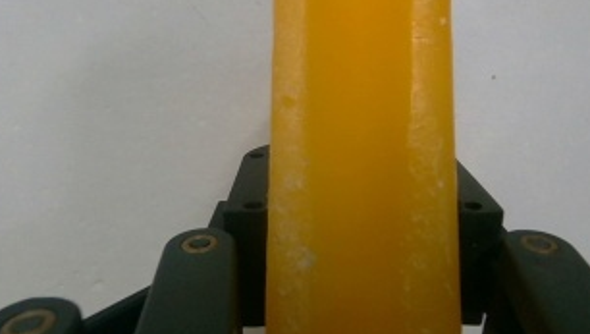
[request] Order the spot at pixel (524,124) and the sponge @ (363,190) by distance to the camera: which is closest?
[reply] The sponge @ (363,190)
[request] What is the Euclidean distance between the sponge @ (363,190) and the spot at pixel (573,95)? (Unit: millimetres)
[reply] Around 125 mm
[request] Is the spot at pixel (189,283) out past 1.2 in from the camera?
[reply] Yep
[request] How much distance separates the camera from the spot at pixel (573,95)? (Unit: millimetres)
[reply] Around 151 mm
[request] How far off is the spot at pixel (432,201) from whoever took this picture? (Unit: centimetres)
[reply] Around 7.2 cm
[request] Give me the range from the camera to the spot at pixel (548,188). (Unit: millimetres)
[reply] Around 144 mm
